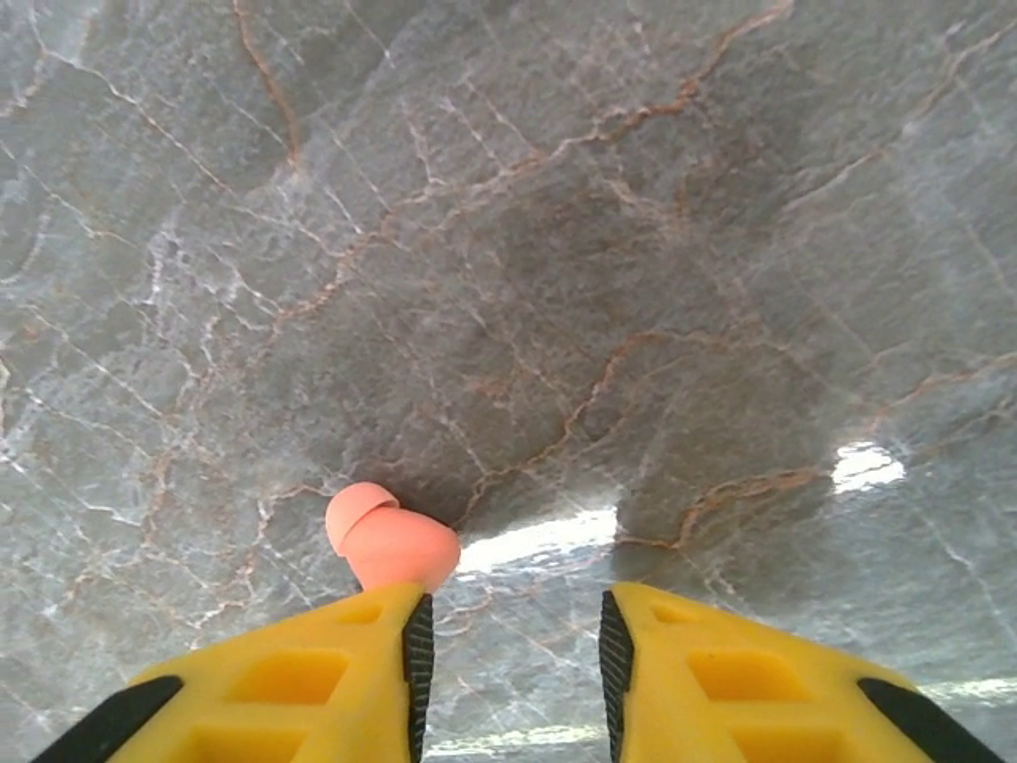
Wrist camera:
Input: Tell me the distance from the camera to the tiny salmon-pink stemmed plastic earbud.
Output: 9.9 centimeters
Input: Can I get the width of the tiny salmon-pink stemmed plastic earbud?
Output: 1.5 centimeters
